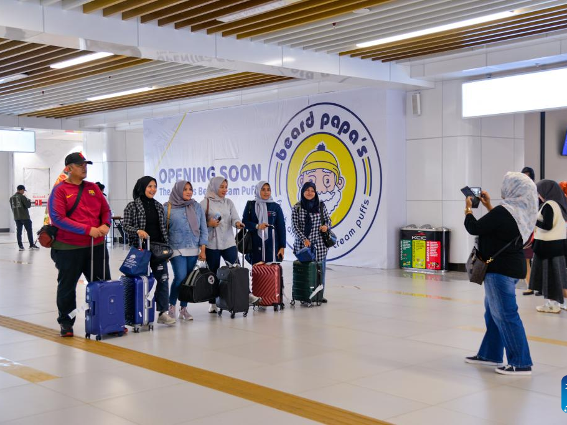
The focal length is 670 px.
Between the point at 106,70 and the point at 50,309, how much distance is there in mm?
5761

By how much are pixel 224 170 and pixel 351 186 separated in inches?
160

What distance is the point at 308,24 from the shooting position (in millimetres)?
8981

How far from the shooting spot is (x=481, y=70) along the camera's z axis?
1093cm

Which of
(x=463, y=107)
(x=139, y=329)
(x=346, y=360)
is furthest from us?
(x=463, y=107)

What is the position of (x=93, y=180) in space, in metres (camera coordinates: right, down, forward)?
(-6.14, -1.04, 21.57)

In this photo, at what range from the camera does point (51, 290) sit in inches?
383

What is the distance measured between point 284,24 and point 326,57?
72.0 inches

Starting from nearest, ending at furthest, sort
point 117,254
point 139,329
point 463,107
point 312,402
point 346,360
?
point 312,402 → point 346,360 → point 139,329 → point 463,107 → point 117,254

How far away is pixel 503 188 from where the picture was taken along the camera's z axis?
4.84 meters

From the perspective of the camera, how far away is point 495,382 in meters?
4.60

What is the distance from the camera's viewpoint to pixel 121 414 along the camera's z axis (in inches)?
157

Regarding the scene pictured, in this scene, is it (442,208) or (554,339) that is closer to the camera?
(554,339)

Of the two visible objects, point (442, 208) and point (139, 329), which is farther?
point (442, 208)

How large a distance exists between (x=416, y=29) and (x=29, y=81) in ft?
26.6

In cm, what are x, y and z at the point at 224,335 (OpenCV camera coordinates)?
(-56, 117, 636)

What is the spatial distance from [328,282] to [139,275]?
4391 mm

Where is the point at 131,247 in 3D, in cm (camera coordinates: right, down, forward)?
(-150, 34, 657)

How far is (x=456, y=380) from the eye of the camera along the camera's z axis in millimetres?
4679

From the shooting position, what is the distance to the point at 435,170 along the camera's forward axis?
11.9m

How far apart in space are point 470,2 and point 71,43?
502 cm

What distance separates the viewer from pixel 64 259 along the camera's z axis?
242 inches

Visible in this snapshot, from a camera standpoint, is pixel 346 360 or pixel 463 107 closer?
pixel 346 360
